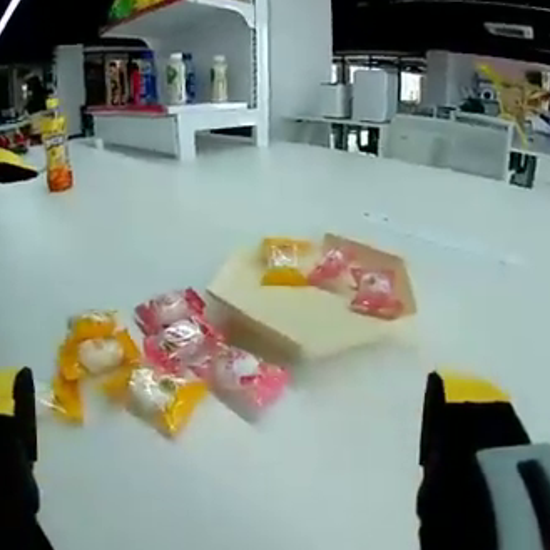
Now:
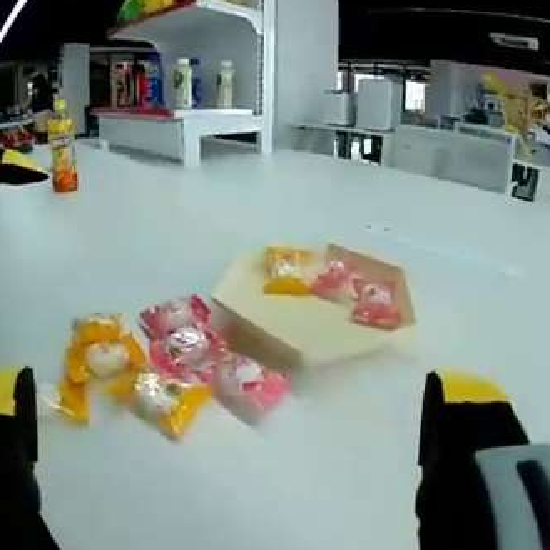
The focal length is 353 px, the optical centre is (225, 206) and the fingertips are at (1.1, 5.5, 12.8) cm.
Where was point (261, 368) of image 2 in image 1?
[259, 361]
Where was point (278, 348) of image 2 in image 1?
[276, 341]
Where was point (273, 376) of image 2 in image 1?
[272, 370]
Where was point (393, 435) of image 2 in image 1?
[393, 427]
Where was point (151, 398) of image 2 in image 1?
[147, 395]
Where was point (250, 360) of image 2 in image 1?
[246, 353]
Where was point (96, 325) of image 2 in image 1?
[89, 321]
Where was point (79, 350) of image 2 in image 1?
[72, 347]
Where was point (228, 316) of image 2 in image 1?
[224, 309]
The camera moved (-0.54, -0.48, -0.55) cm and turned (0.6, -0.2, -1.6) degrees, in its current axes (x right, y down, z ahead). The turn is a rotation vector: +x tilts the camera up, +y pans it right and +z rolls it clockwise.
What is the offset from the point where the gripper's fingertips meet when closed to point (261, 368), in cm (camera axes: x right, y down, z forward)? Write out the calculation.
Same point in image 1: (259, 361)
Lens distortion: too large to triangulate
Depth by eye ≈ 25.3 cm
Right of the camera ≈ 2.8 cm
Down from the camera ≈ 12.6 cm
From the fingertips = (right, down, depth) - fingertips = (2.8, 12.6, 25.3) - (1.1, 5.5, 12.8) = (1.7, 7.1, 12.5) cm
Between the fingers? no
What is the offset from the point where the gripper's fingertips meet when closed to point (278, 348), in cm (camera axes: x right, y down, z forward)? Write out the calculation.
Same point in image 1: (276, 341)
Lens distortion: small
With the camera's turn undone = (276, 341) rotated by (-0.6, 0.2, 1.6) degrees = (274, 347)
Disparity in x = 274 - 278 = -4 px, too small to triangulate
Depth by eye ≈ 27.2 cm
Right of the camera ≈ 4.3 cm
Down from the camera ≈ 11.7 cm
From the fingertips = (right, down, depth) - fingertips = (4.3, 11.7, 27.2) - (1.1, 5.5, 12.8) = (3.2, 6.2, 14.4) cm
Between the fingers? no
